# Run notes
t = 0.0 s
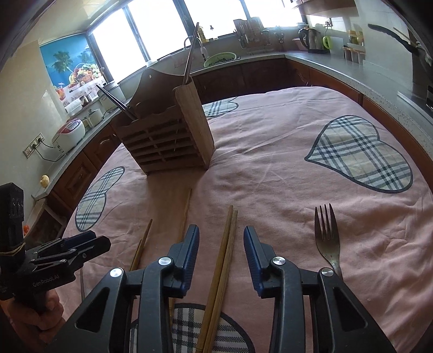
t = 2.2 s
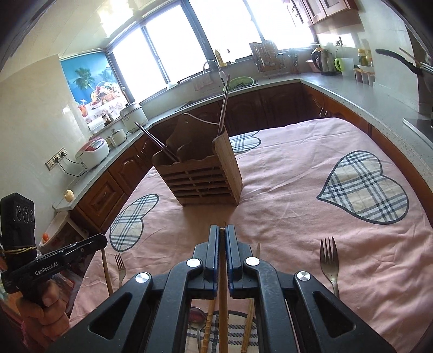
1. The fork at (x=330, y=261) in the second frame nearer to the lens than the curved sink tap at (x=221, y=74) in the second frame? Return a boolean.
True
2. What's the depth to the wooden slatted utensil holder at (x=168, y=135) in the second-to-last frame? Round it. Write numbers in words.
Nine inches.
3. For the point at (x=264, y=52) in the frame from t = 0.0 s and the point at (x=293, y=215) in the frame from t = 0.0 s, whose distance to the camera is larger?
The point at (x=264, y=52) in the frame from t = 0.0 s.
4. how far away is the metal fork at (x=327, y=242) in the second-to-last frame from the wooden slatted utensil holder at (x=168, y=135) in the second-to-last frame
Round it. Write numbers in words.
Nine inches.
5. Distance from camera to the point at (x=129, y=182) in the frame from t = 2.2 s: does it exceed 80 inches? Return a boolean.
False
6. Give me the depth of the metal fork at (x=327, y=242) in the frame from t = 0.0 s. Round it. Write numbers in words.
Five inches.
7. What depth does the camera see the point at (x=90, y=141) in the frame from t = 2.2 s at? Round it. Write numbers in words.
Forty inches.
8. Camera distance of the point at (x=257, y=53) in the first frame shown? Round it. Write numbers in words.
Forty-three inches.
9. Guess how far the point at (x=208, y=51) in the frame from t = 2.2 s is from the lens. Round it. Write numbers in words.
Fifty-four inches.
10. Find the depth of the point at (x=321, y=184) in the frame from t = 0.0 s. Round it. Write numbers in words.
Seven inches.
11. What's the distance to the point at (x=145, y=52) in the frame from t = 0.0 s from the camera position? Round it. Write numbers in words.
Fifty-two inches.
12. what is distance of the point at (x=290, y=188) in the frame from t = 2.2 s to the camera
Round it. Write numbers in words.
Eleven inches.
